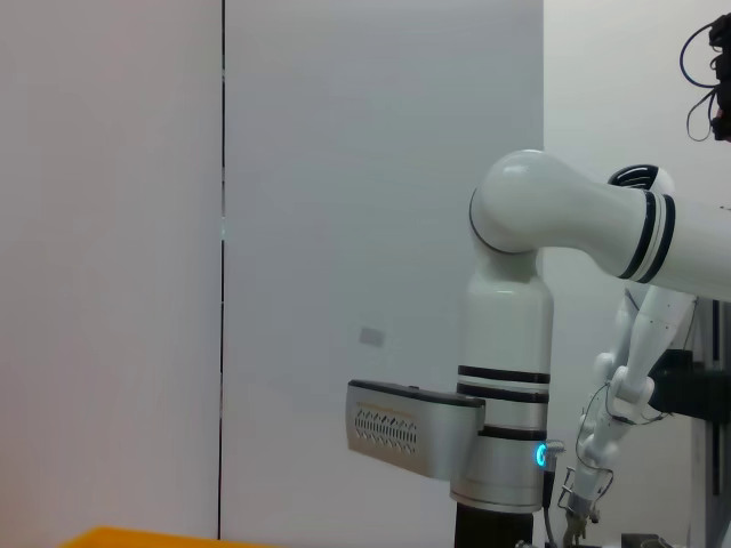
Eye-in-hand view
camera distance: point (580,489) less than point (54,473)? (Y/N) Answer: N
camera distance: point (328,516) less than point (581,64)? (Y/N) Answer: Y
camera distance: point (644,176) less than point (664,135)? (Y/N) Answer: Y
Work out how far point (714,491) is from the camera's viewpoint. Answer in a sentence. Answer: From the viewpoint of this photo, point (714,491) is 189 centimeters away.
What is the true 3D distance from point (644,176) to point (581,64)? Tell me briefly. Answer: Straight-line distance, point (644,176) to point (581,64): 59 centimeters.
